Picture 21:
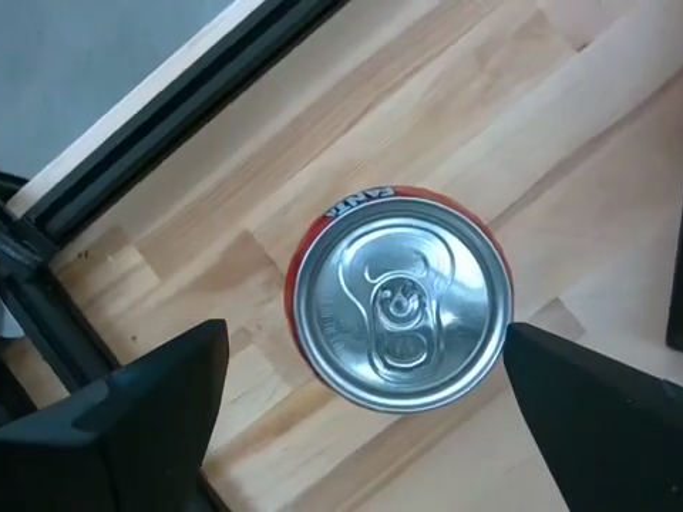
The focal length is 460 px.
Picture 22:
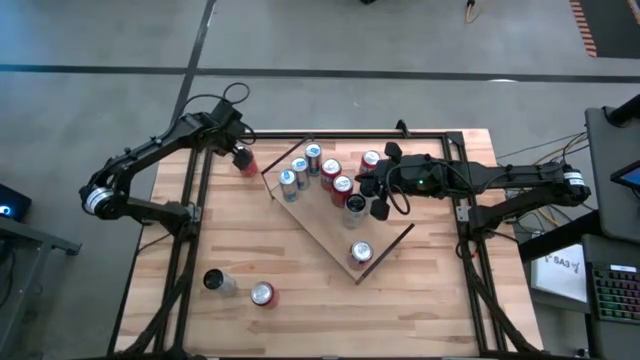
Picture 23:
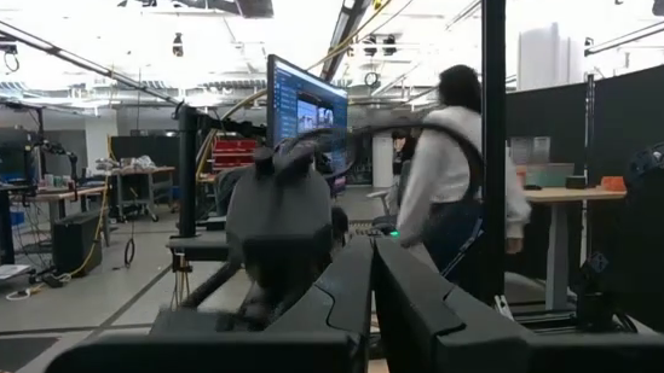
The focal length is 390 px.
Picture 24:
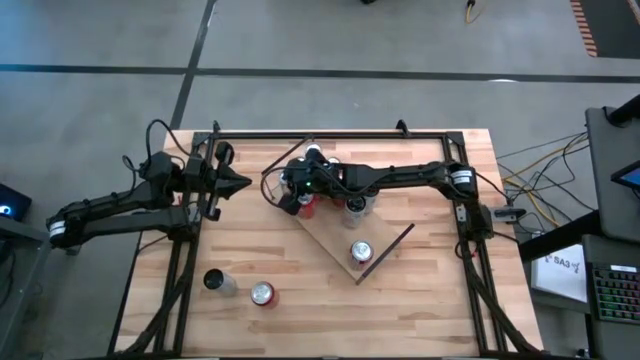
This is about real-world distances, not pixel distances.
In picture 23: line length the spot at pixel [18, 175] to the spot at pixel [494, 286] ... 433 centimeters.
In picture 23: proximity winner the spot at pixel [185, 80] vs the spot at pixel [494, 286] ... The spot at pixel [494, 286].
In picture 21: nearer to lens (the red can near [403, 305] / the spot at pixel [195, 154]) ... The red can near [403, 305].
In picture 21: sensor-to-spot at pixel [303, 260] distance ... 12 centimeters.
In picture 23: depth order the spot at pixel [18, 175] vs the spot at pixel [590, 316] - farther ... The spot at pixel [18, 175].
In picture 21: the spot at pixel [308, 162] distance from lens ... 24 centimeters.
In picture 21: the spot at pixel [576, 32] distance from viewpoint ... 23 centimeters.
